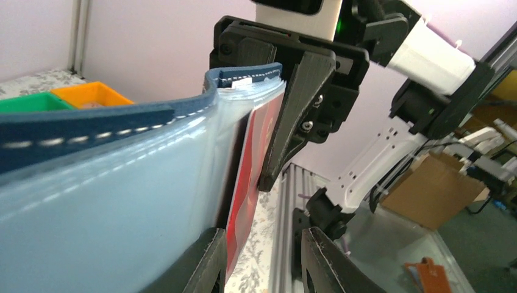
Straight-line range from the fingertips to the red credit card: 0.024 m.
